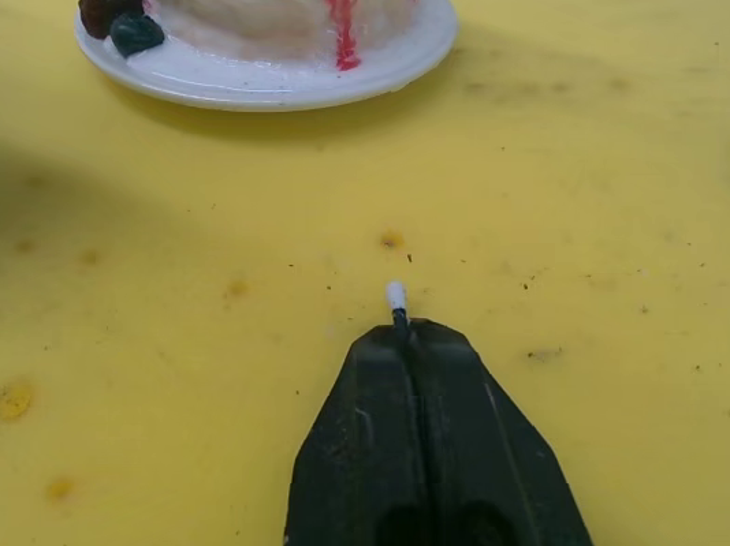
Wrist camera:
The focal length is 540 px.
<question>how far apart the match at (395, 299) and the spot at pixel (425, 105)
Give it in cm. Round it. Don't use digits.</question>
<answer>Eight centimetres.</answer>
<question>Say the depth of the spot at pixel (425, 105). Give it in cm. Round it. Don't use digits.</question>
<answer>Sixteen centimetres.</answer>
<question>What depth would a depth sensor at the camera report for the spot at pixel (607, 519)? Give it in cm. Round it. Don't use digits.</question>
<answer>Eight centimetres.</answer>
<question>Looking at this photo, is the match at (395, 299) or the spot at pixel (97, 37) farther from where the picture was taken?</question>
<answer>The spot at pixel (97, 37).</answer>
